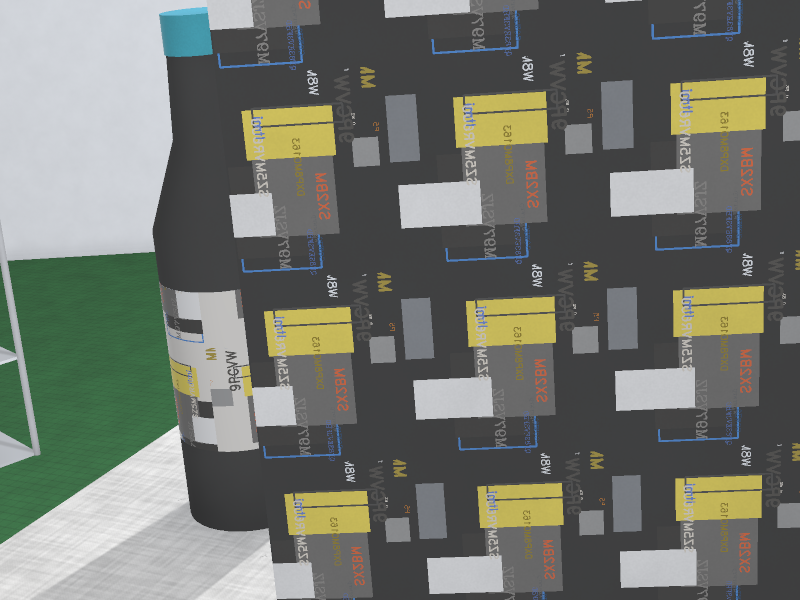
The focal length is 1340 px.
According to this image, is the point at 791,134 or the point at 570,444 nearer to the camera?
the point at 791,134

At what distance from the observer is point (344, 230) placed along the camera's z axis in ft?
1.34

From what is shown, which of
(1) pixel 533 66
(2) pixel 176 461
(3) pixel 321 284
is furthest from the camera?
(2) pixel 176 461

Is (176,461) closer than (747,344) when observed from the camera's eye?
No

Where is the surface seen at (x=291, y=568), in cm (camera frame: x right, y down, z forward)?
(-3.6, 9.0, 44.7)

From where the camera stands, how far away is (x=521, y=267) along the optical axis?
41.0 centimetres

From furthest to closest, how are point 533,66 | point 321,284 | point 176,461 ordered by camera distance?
point 176,461 → point 321,284 → point 533,66

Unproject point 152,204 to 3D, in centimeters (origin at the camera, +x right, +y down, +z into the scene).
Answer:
(-69.5, -26.8, 375.8)

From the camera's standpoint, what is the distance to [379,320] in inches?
16.45

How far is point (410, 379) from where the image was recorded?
42.3 centimetres

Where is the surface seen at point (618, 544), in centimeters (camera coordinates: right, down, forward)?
(7.1, 8.0, 43.7)

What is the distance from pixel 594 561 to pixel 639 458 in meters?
0.04

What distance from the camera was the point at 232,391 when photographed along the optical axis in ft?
1.94

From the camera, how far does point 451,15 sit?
38.7cm

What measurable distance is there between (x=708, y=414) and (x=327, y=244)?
0.13 m

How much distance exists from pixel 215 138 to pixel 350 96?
0.18 metres

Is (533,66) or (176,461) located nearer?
(533,66)

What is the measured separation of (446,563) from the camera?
443mm

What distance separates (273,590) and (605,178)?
0.25 meters

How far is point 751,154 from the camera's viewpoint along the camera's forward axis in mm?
394

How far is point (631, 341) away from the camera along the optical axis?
415 millimetres

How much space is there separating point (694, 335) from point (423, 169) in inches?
3.87

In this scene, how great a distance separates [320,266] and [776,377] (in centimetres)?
14.6
